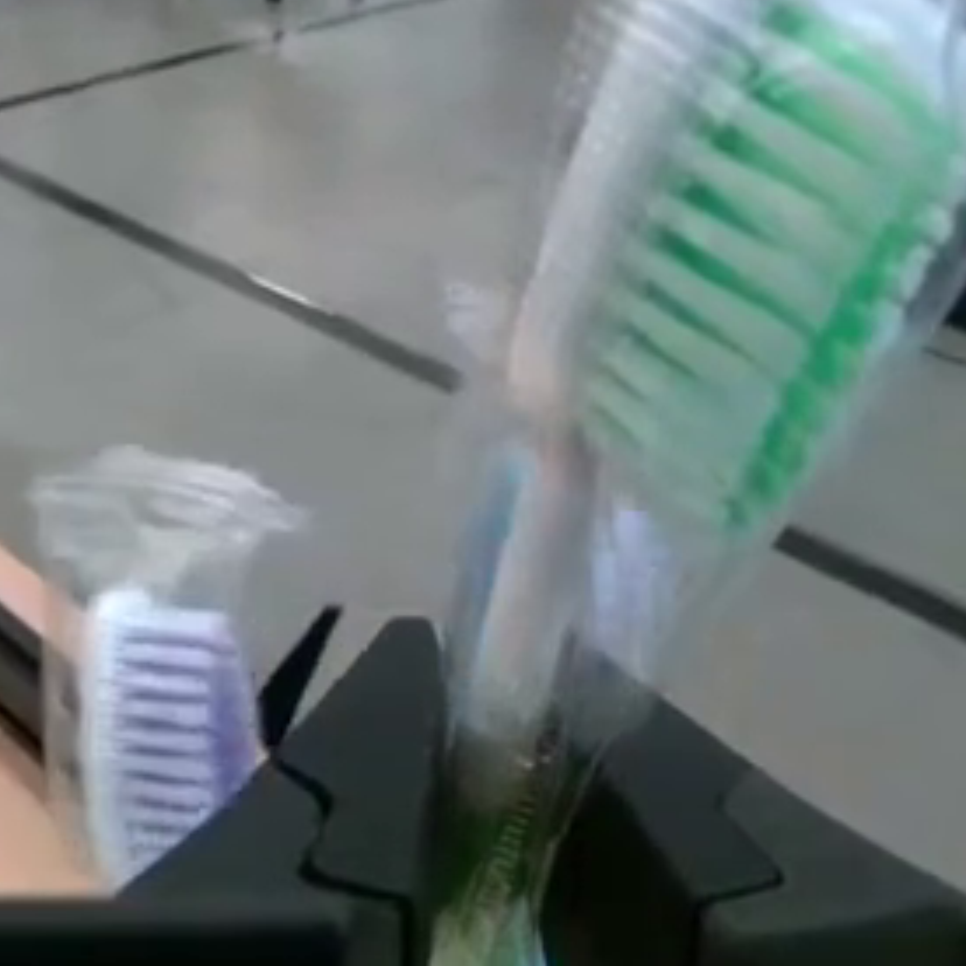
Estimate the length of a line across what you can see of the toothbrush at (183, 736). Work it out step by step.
True size ≈ 1.8 cm
Edges: (82, 736), (257, 736)
Size in pixels = 257 - 82 = 175 px
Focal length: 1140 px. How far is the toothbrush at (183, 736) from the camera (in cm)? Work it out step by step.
Depth = focal length · true size / size in pixels = 1140 · 1.8 / 175 = 11.7 cm
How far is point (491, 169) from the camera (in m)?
2.943
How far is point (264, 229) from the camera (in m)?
2.600
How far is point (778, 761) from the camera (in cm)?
140.3
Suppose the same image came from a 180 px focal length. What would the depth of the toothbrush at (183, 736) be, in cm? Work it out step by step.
Depth = focal length · true size / size in pixels = 180 · 1.8 / 175 = 1.9 cm
